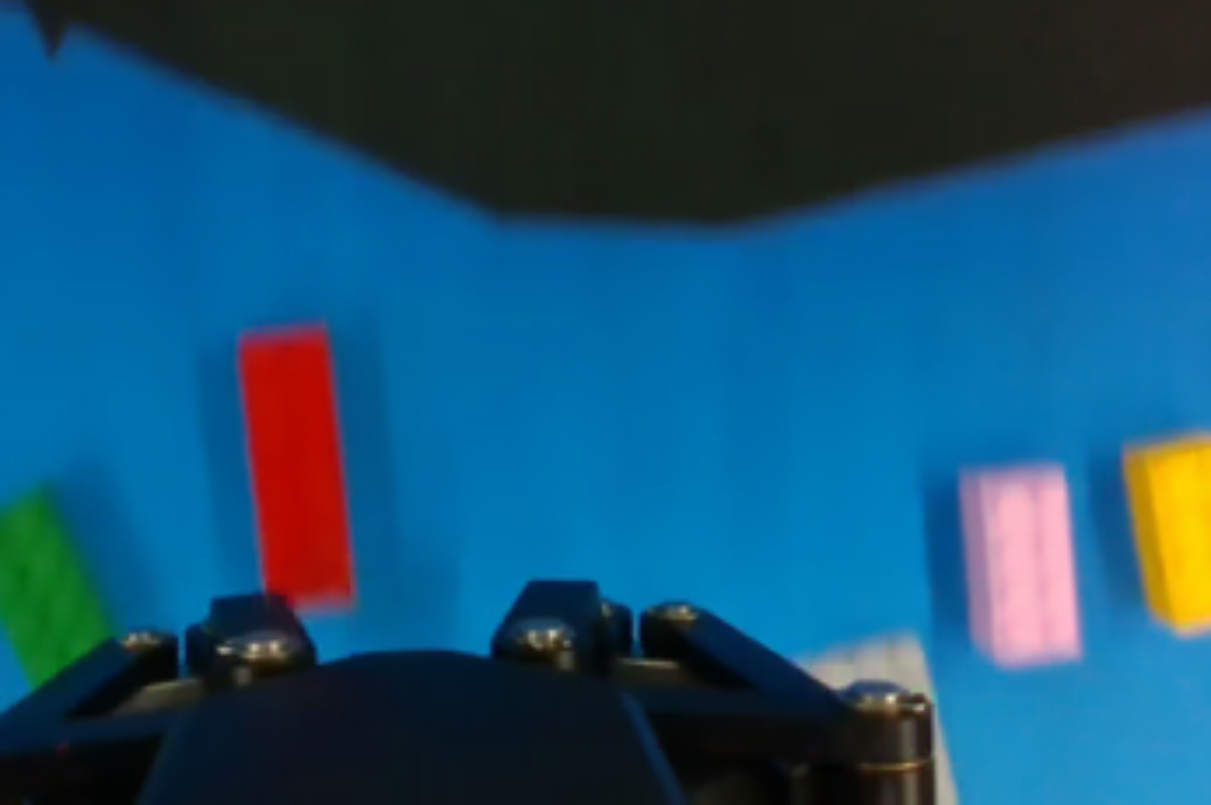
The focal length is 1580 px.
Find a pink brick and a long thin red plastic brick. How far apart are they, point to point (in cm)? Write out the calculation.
Pink brick: at (1023, 614), depth ≈ 29.5 cm
Long thin red plastic brick: at (285, 362), depth ≈ 28.5 cm
Offset across the image ≈ 14.4 cm
Depth offset = 29.5 − 28.5 = 1.0 cm
Straight-line distance = √(offset across the image² + depth offset²) = √(14.4² + 1.0²) = 14.4 cm
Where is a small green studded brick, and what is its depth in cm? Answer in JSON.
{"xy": [29, 565], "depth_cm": 28.0}
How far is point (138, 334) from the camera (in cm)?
28.9
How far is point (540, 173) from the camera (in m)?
0.29
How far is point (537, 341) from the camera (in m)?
0.29
